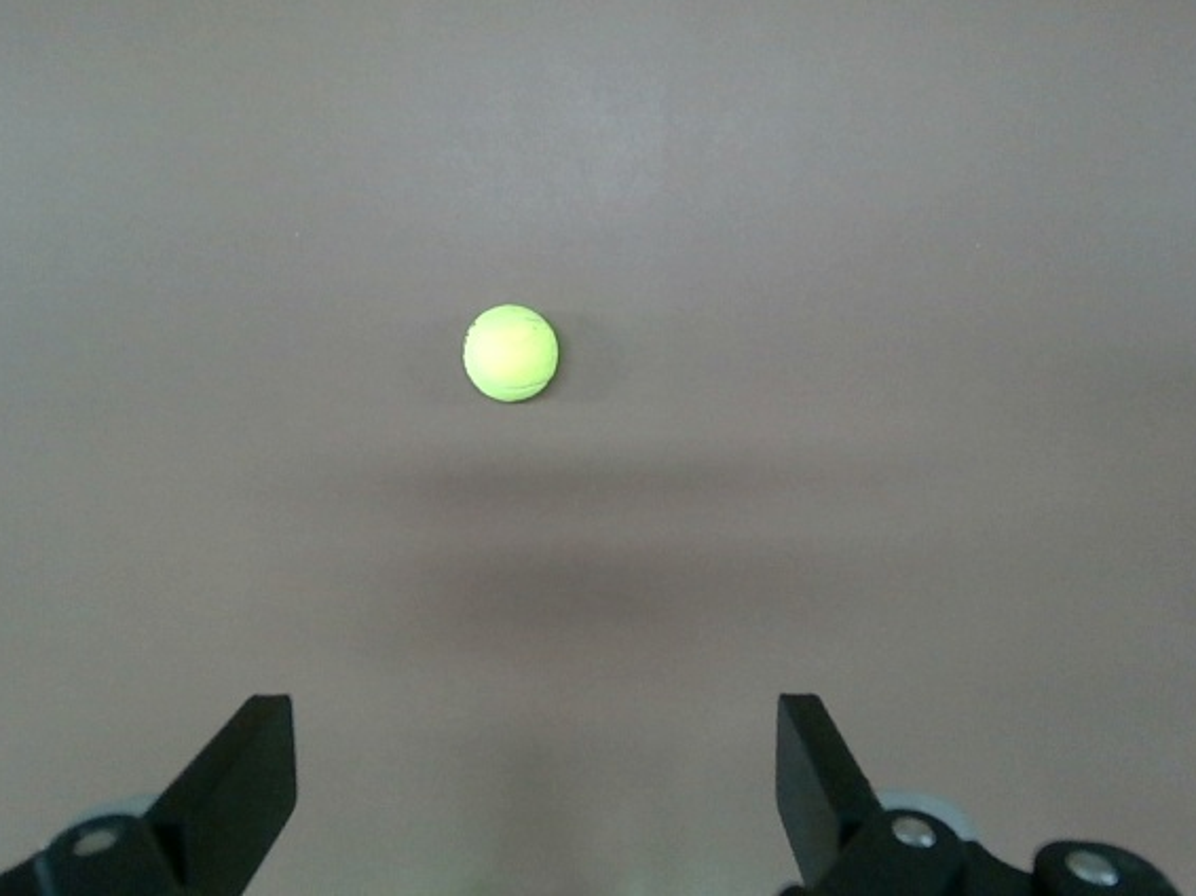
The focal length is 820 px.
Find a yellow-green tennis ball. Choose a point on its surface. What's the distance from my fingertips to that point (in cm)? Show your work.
Where the fingertips would meet: at (538, 707), depth: about 16.4 cm
Yellow-green tennis ball: at (510, 341), depth: about 55.6 cm
Ahead = object depth - fingertip depth = 55.6 - 16.4 = 39.2 cm
Right of the fingertips: about -4.3 cm
Down from the fingertips: about -10.1 cm
Straight-line distance = sqrt(ahead^2 + right^2 + down^2) = sqrt(39.2^2 + (-4.3)^2 + (-10.1)^2) = 40.7 cm
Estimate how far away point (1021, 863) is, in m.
0.640
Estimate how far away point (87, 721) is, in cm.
66.9
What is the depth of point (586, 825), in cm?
66.4
